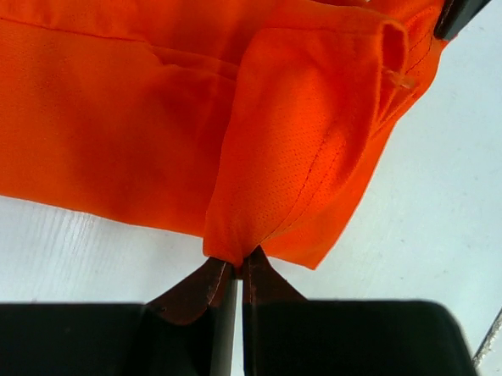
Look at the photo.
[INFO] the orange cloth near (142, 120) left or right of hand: Left
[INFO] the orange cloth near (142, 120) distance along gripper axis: 8 centimetres
